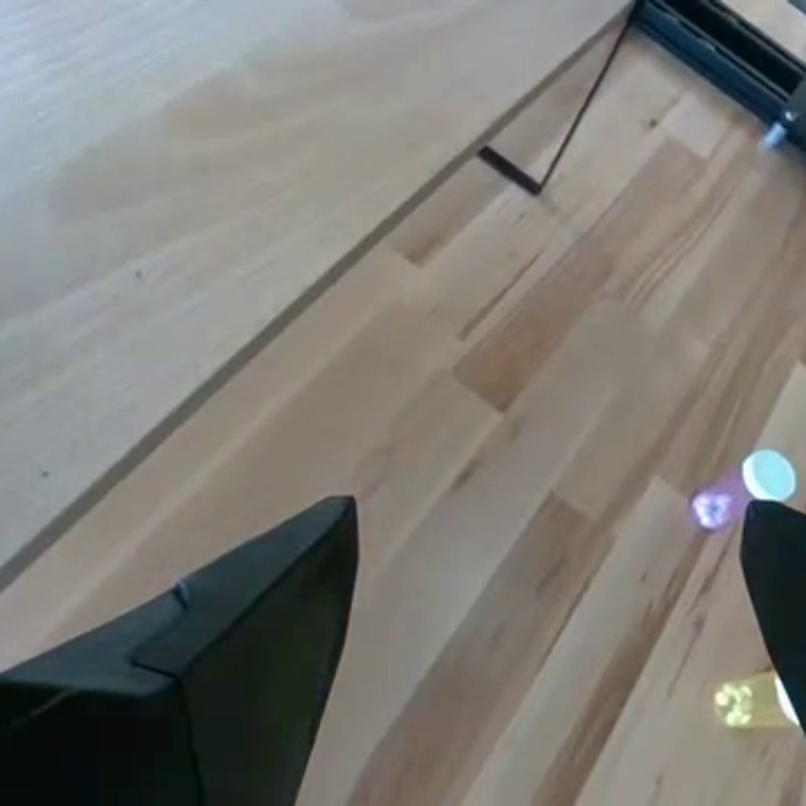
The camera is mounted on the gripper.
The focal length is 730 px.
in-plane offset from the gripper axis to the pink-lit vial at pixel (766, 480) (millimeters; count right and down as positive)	(121, 100)
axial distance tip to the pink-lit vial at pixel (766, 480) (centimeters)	23
